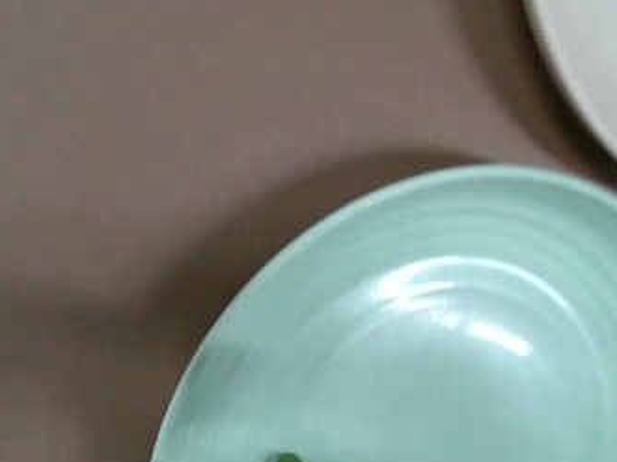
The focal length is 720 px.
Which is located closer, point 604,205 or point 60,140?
point 60,140

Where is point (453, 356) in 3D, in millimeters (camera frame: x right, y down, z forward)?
(47, 41, 228)

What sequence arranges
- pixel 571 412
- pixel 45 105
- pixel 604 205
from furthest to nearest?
1. pixel 571 412
2. pixel 604 205
3. pixel 45 105

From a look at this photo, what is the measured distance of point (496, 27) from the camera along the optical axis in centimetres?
22.4

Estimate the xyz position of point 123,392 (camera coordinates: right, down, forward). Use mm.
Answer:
(-51, 45, 203)

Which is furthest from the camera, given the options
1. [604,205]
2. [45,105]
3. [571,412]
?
[571,412]

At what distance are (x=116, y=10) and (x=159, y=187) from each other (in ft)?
0.152

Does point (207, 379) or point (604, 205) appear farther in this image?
point (604, 205)

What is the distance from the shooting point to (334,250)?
0.199 meters

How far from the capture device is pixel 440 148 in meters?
0.223

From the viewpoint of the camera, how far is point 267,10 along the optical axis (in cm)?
20.2

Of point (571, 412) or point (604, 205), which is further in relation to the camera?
point (571, 412)

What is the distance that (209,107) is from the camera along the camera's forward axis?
0.201 metres

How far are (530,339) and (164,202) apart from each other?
0.415ft

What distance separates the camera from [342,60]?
210 mm

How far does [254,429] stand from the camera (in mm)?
209

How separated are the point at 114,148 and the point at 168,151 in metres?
0.014

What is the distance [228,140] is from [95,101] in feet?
0.117

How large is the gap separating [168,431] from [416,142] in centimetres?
11.0

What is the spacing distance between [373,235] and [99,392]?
8.7 centimetres

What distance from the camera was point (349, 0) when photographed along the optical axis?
0.209m

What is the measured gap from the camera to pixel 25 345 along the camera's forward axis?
0.194 m

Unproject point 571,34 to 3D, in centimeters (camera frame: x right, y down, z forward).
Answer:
(8.2, -6.1, 22.1)
